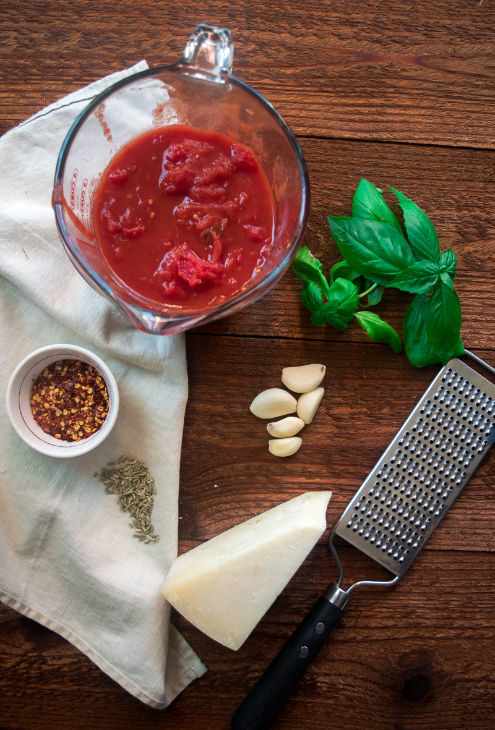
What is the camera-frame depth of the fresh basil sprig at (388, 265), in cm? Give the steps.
Edge pixels: (394, 188), (395, 352)
True size across the view: about 10.7 cm
Size in the image = sqrt((395 - 394)^2 + (352 - 188)^2) = 164 px
Focal length: about 1030 px
Distance = focal length * true size / size in the image = 1030 * 10.7 / 164 = 67.2 cm
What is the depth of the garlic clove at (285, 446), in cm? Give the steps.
Edge pixels: (268, 447), (301, 443)
True size across the view: about 2.3 cm
Size in the image = sqrt((301 - 268)^2 + (447 - 443)^2) = 33 px
Distance = focal length * true size / size in the image = 1030 * 2.3 / 33 = 71.8 cm
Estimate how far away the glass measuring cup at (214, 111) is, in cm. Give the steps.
Edge pixels: (113, 85), (248, 305)
True size across the view: about 16.1 cm
Size in the image = sqrt((248 - 113)^2 + (305 - 85)^2) = 258 px
Distance = focal length * true size / size in the image = 1030 * 16.1 / 258 = 64.3 cm
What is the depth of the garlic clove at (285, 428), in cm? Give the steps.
Edge pixels: (269, 433), (303, 421)
True size across the view: about 2.5 cm
Size in the image = sqrt((303 - 269)^2 + (433 - 421)^2) = 36 px
Distance = focal length * true size / size in the image = 1030 * 2.5 / 36 = 71.5 cm
